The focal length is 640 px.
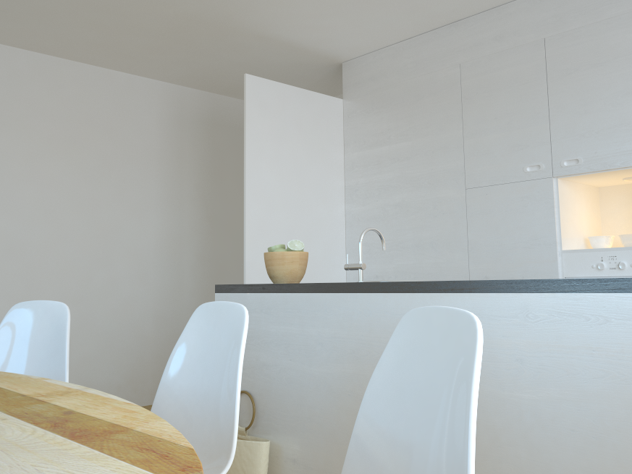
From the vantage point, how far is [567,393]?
5.90 ft

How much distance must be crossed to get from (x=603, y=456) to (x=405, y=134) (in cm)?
312

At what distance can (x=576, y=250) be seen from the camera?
12.0 ft

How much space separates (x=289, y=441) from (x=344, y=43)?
304 centimetres

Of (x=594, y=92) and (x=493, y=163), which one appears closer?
(x=594, y=92)

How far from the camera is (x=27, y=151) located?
467cm

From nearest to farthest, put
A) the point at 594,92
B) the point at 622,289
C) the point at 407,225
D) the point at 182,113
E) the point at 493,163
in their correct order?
the point at 622,289 → the point at 594,92 → the point at 493,163 → the point at 407,225 → the point at 182,113

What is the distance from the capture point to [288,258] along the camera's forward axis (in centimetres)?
285

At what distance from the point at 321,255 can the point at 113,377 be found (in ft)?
6.19

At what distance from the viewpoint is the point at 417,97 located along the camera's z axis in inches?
177

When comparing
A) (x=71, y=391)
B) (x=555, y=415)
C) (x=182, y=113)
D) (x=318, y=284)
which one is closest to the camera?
(x=71, y=391)

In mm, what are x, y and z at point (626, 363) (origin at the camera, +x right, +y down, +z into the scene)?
(808, 329, 1683)

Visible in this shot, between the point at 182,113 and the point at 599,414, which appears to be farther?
the point at 182,113

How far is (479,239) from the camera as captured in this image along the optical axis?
13.4ft

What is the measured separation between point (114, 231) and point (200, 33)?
5.66 ft

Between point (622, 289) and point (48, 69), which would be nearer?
point (622, 289)

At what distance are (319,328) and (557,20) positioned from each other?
249cm

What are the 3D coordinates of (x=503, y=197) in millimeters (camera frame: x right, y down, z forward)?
(1167, -248, 3973)

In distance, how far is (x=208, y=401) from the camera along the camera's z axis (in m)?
1.76

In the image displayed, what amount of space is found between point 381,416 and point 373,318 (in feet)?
3.49

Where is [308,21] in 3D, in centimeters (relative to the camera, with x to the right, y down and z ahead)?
(-5, -145, 424)

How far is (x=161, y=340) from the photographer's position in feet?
17.5

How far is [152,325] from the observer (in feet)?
17.4
